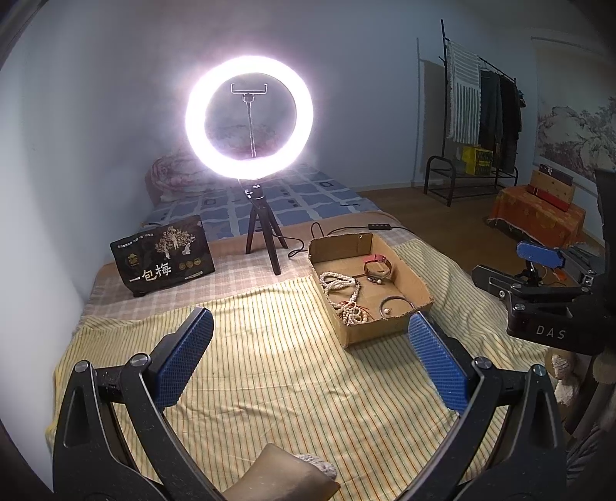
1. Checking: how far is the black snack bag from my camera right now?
Approx. 47.2 centimetres.
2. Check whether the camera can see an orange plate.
Nope.
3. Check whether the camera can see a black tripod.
Yep.
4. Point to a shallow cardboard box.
(418, 297)
